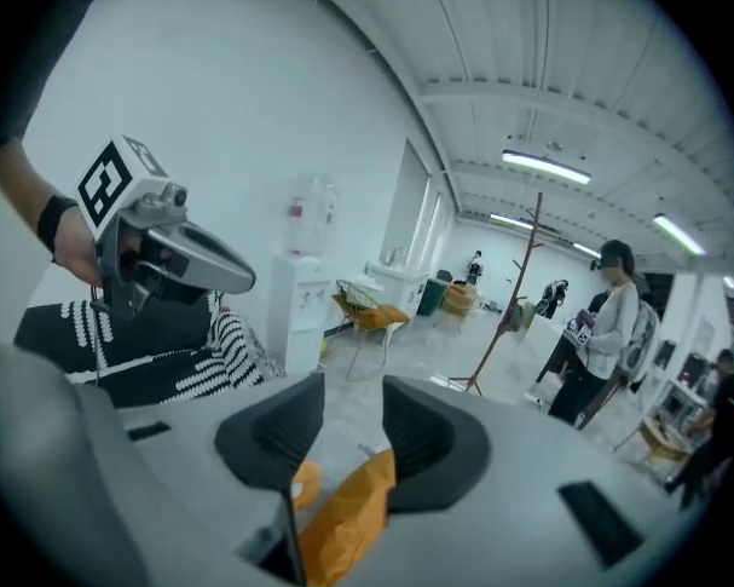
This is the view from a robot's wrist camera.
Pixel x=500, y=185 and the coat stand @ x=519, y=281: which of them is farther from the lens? Pixel x=500, y=185 is farther.
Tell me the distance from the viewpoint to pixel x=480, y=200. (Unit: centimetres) Depth: 393 centimetres.
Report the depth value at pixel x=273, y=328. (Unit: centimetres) 110 centimetres.
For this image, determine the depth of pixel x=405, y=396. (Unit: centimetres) It's about 8 centimetres away.
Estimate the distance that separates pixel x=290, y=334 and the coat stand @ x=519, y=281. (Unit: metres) About 1.56 metres apart.
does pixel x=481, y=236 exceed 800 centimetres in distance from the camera nope
